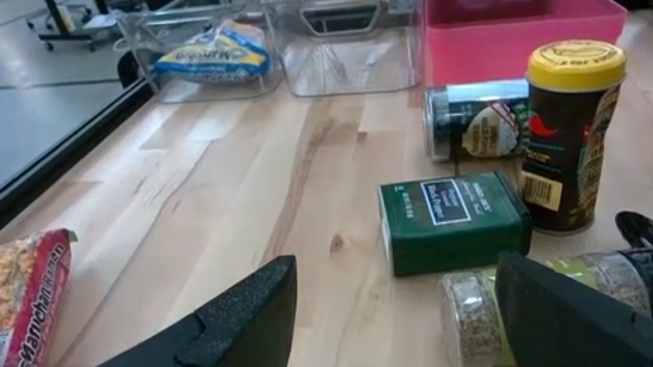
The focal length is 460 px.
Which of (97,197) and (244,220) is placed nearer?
(244,220)

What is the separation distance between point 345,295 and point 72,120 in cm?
305.0

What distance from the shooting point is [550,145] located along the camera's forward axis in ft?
0.808

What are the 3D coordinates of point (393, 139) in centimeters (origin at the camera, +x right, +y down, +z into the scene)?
(6.0, -3.9, 40.4)

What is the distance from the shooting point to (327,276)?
27.8 cm

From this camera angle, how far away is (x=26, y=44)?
4.468 metres

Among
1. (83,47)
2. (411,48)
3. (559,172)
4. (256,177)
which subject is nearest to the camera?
(559,172)

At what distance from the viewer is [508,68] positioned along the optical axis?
0.433 meters

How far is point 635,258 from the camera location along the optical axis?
19.3 centimetres

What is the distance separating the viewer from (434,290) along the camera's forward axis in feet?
0.835

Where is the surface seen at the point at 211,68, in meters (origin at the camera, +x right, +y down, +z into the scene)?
(-0.127, -0.129, 0.520)

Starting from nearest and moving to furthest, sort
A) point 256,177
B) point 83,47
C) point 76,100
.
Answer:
point 256,177 → point 76,100 → point 83,47

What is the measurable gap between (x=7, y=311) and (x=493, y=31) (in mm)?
416

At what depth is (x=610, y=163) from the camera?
0.326 metres

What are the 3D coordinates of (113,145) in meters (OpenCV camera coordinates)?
(-0.217, -0.039, 0.480)

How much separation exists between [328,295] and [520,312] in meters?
0.183

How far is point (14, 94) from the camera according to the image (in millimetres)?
3392

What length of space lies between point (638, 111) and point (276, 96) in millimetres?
361

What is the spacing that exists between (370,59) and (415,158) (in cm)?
14.6

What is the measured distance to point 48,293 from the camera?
0.269 m

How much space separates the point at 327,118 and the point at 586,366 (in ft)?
1.322

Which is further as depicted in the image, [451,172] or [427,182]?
[451,172]

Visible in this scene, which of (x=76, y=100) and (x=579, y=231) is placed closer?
(x=579, y=231)
